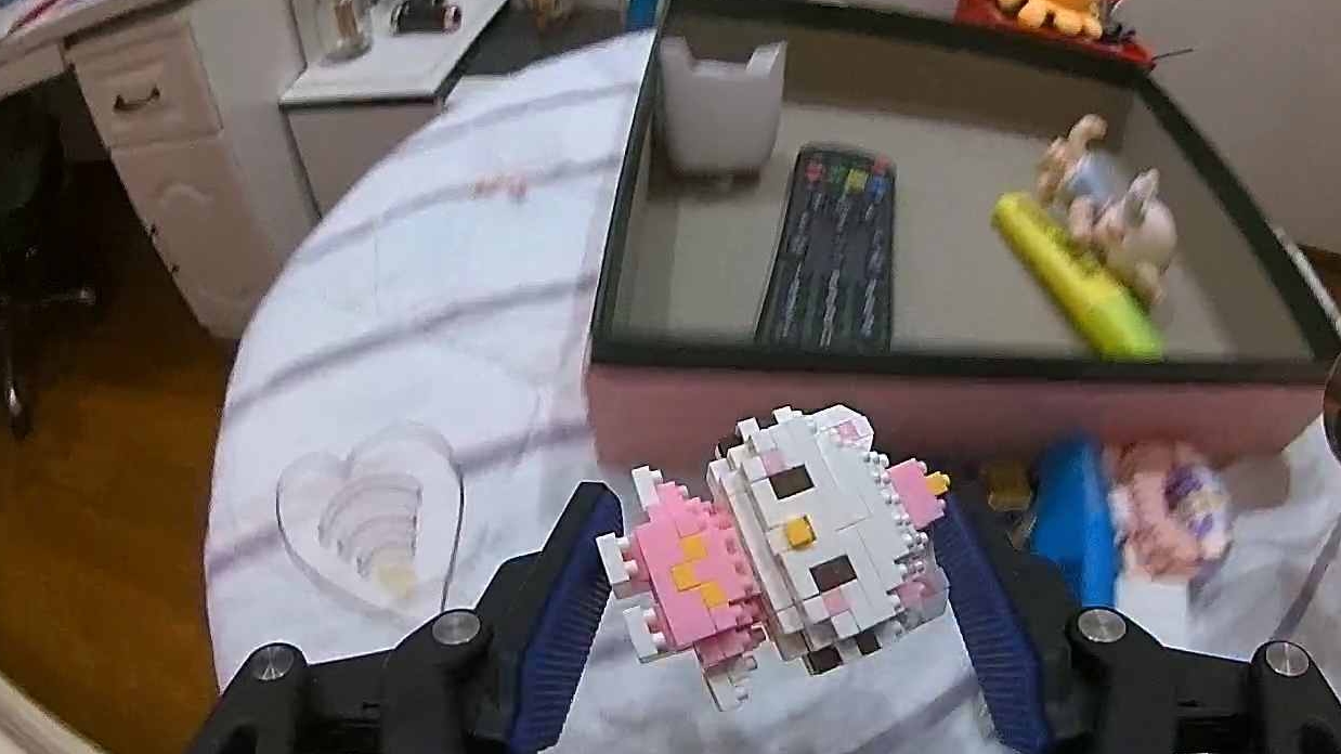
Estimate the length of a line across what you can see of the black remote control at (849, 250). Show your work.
Real size ≈ 4.3 cm
Edges: (778, 243), (893, 255)
Apparent size = √((893 − 778)² + (255 − 243)²) = 116 px
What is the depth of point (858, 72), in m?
0.342
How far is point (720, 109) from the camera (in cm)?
26.2
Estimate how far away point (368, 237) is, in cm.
24.1
